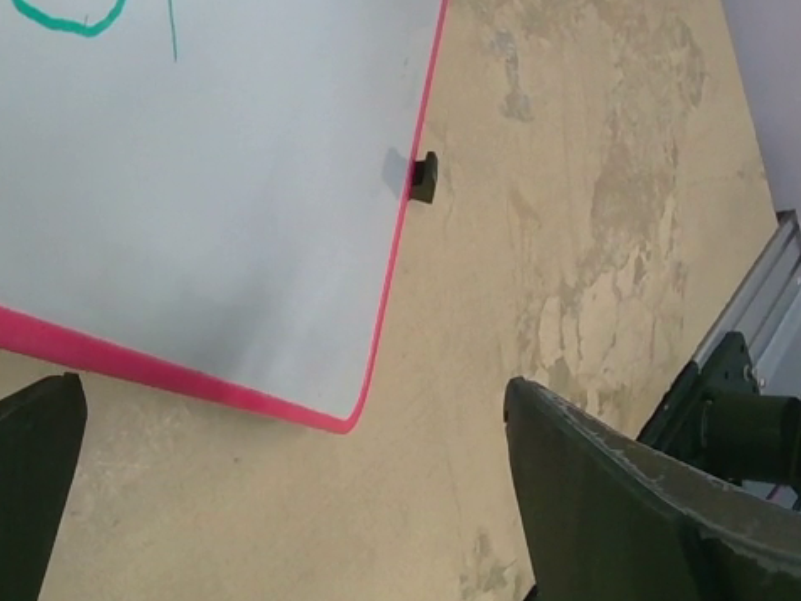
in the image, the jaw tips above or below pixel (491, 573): Above.
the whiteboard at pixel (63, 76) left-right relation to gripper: Left.
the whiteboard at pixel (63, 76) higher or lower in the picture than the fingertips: Higher.
